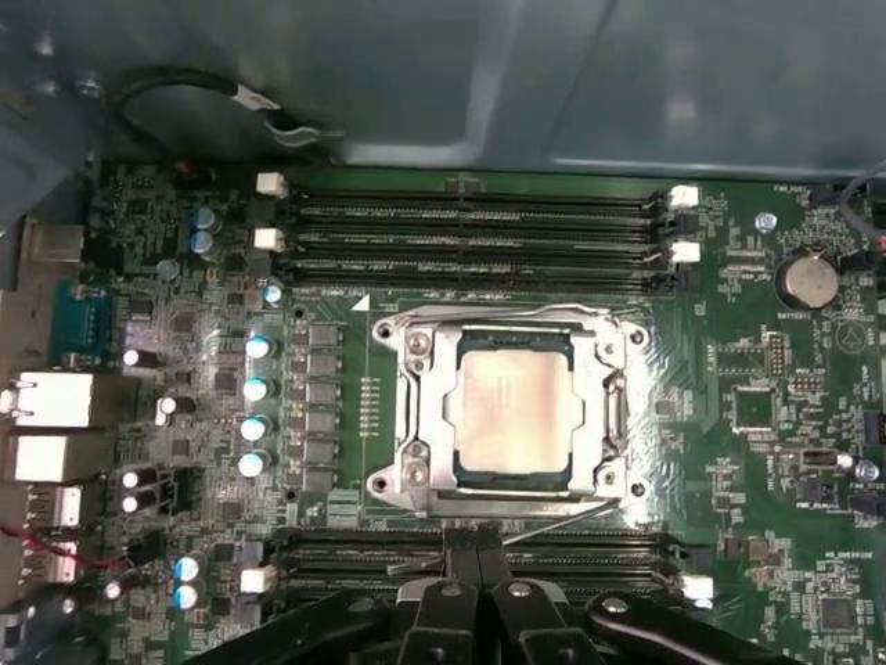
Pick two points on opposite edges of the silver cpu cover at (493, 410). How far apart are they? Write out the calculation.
Real size ≈ 8.3 cm
Edges: (398, 410), (627, 410)
Apparent size = 627 − 398 = 229 px
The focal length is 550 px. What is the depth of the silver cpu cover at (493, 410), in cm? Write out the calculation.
Depth = focal length × real size ÷ apparent size = 550 × 8.3 ÷ 229 = 19.9 cm
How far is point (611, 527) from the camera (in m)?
0.198
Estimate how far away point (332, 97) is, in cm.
16.8
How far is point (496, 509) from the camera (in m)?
0.197
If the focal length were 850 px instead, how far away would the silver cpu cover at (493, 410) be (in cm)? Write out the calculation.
Depth = focal length × real size ÷ apparent size = 850 × 8.3 ÷ 229 = 30.8 cm
